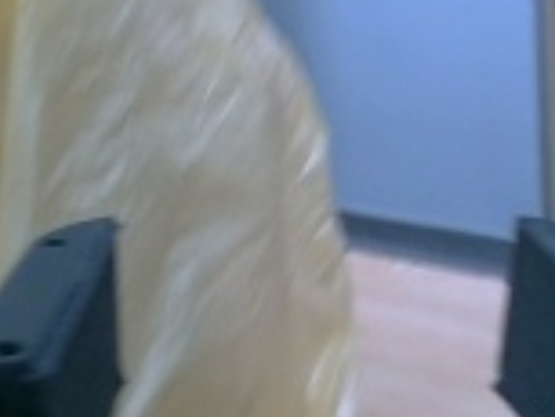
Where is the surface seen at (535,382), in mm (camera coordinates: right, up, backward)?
(31, -21, -97)

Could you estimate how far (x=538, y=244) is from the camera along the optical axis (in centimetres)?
9.6

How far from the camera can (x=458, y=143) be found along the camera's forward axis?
1758 mm

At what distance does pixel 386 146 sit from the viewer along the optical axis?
1894 mm

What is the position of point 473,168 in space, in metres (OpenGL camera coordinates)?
(0.431, 0.088, -1.765)

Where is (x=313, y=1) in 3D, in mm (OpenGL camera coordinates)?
(82, 481, -1850)

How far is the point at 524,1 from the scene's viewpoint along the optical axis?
154.3 centimetres

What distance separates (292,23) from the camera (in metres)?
1.917

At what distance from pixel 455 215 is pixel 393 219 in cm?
17.3

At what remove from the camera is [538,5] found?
5.027 ft

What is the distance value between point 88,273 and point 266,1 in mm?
1918

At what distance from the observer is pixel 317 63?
6.306 feet

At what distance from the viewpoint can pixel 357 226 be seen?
6.707ft

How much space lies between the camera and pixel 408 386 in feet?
1.656
